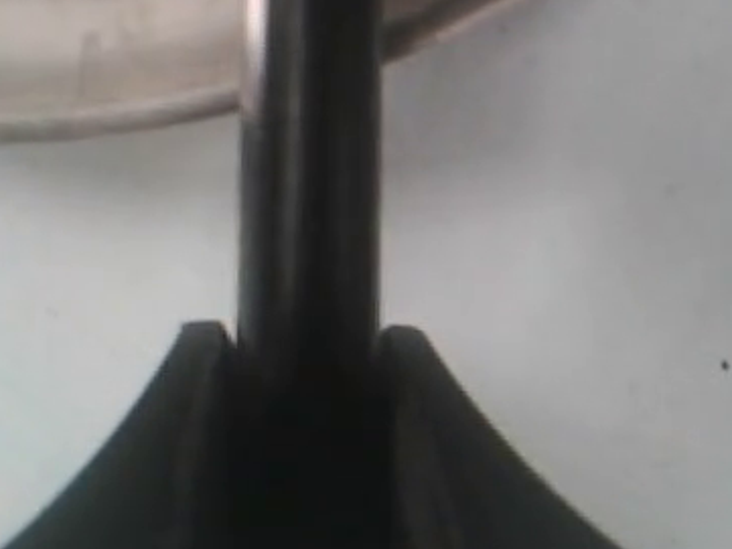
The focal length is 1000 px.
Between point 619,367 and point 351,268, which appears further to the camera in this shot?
point 619,367

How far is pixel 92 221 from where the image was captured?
0.133 m

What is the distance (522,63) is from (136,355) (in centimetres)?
6.6

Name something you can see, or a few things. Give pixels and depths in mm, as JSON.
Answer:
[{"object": "knife", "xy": [311, 157], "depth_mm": 103}]

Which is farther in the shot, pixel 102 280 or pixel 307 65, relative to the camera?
pixel 102 280

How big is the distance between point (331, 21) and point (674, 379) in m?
0.070

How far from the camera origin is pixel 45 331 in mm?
138

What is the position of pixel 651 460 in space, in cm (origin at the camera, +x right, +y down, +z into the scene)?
(3.9, 2.5, 14.3)

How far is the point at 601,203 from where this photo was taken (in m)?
0.131

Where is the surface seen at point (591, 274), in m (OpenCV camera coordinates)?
(0.029, 0.000, 0.134)

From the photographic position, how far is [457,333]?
0.138 m

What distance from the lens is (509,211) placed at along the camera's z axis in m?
0.131

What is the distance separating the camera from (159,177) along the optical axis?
0.130 metres

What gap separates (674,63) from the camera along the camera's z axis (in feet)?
0.409

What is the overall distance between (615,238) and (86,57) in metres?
0.072

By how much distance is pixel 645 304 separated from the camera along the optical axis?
5.33 inches
